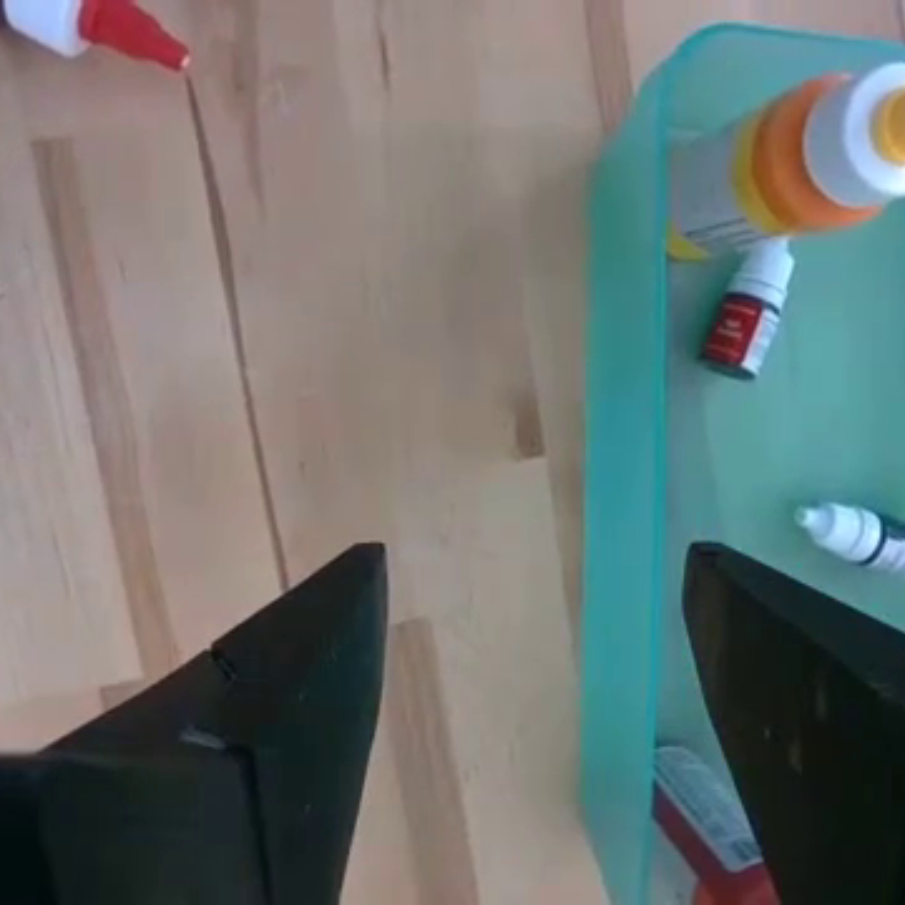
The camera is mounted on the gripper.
- Tell me which is closer to the gripper: the translucent teal plastic tray at (612, 501) or the orange-capped bottle at (833, 152).
- Checking the translucent teal plastic tray at (612, 501) against the orange-capped bottle at (833, 152), the one nearer my gripper is the orange-capped bottle.
- How much left-right adjustment before the fingers are lined up with the small red-labelled bottle at (747, 323)? Measure in mm.
- The off-center distance of the small red-labelled bottle at (747, 323) from the gripper centerline is 73 millimetres right.
- Would a 280 millimetres advance of the TCP along its approach vector fall short of the small red-labelled bottle at (747, 323)?
- no
- Along the gripper frame's vertical axis, how far is the small red-labelled bottle at (747, 323) from where the gripper points? Measure in mm.
- In the wrist view, the vertical jog that puts the tool tip in line with the small red-labelled bottle at (747, 323) is 4 millimetres up.
